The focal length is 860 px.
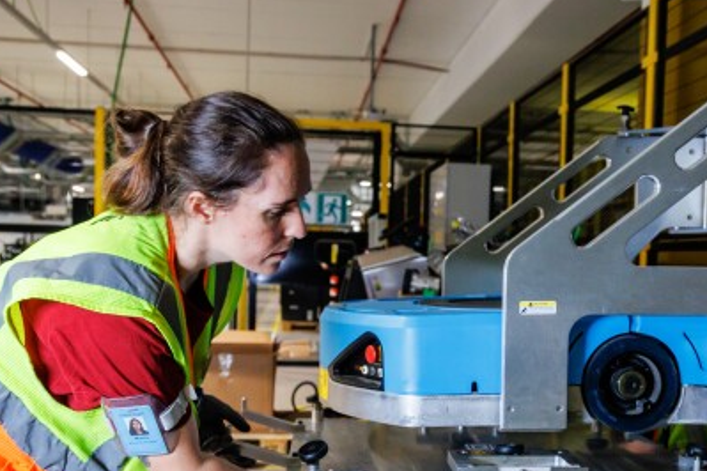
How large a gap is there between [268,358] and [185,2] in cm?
730

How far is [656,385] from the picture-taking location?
1650 mm

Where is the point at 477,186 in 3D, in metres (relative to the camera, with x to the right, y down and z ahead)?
(1.13, -0.43, 7.79)

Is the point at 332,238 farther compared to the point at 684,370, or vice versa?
the point at 332,238

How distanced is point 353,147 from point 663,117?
14251 millimetres

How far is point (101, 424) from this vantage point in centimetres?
143

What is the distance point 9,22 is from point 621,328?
12.7 metres

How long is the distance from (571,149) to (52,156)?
18.2m

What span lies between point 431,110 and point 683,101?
11.0 metres

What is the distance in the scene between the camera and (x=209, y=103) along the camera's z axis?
1596 millimetres

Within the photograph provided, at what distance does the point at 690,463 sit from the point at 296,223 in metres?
1.02

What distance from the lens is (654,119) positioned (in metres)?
4.73

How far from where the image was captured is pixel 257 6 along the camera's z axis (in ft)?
37.9

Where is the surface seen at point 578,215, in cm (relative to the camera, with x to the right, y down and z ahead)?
(43, -4, 161)

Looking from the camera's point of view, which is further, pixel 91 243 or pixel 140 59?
pixel 140 59

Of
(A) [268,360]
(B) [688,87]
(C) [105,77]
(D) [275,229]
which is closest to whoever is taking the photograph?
(D) [275,229]

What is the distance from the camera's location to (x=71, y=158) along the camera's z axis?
75.7ft

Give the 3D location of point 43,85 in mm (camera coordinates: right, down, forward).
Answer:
(-5899, -2819, 17451)

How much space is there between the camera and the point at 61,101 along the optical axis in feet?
62.5

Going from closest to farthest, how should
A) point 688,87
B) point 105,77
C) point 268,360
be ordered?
point 688,87, point 268,360, point 105,77

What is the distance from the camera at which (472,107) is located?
13.8 meters

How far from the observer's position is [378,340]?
5.68 feet

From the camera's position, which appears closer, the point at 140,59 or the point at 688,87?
the point at 688,87
